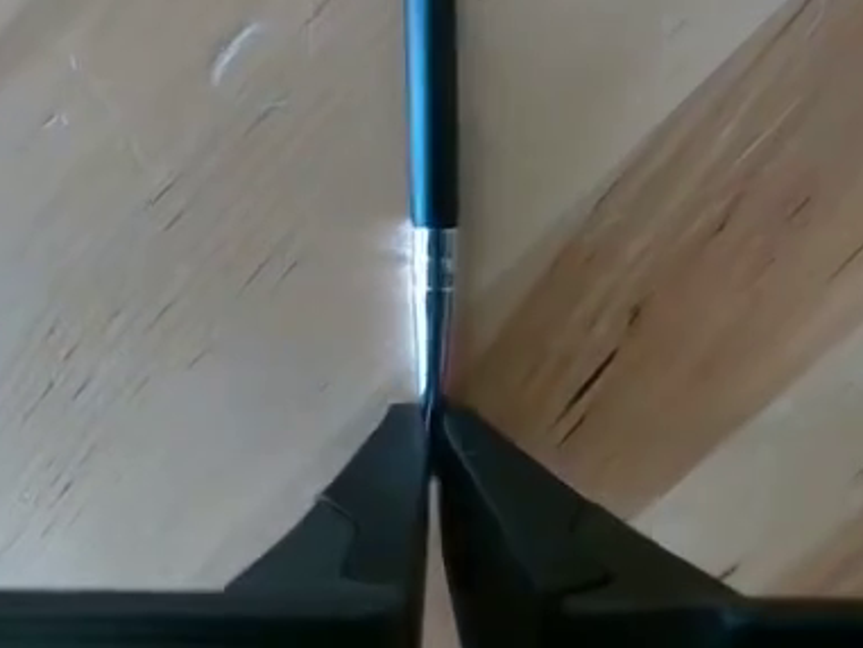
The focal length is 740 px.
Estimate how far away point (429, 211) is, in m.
0.081
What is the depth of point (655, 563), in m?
0.063
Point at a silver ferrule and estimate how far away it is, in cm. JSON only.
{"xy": [431, 245], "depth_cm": 8.3}
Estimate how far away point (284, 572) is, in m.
0.060
